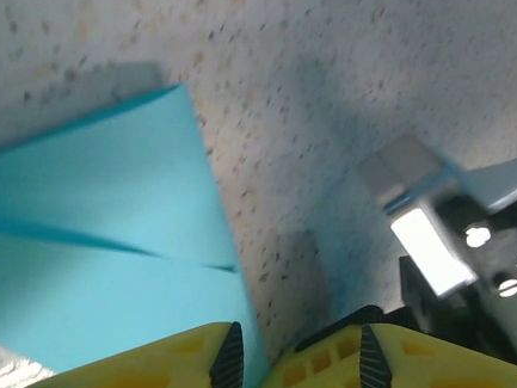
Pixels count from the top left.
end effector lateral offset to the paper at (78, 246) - 5.9 centimetres to the left
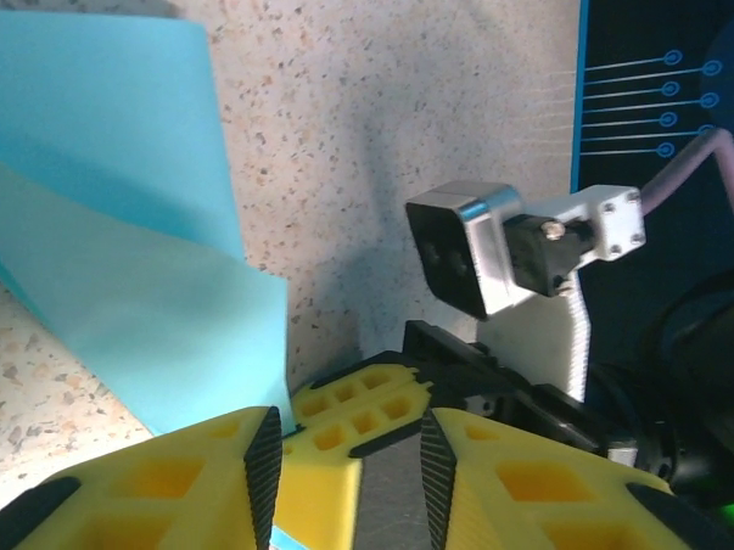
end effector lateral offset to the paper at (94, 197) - 6.1 centimetres to the left
